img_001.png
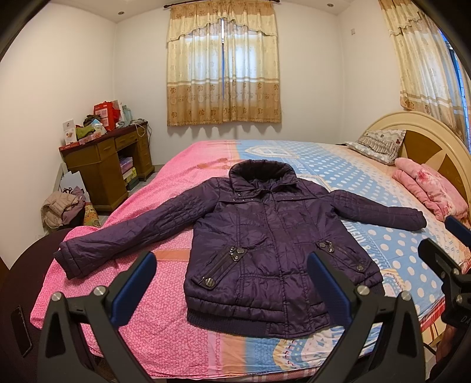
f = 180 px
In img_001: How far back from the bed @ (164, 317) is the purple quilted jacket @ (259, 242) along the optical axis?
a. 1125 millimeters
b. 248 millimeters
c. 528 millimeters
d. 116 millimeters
d
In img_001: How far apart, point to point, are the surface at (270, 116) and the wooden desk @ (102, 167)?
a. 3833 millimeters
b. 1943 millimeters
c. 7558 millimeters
b
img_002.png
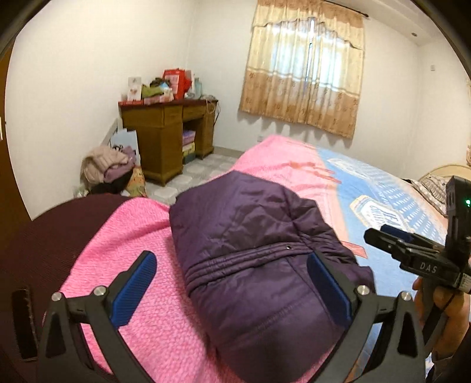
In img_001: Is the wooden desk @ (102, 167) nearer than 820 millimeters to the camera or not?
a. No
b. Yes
a
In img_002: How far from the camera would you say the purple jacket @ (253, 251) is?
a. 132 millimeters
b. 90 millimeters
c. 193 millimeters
c
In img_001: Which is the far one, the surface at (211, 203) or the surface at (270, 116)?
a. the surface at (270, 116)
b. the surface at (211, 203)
a
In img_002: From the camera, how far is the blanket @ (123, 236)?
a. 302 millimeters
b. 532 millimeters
a
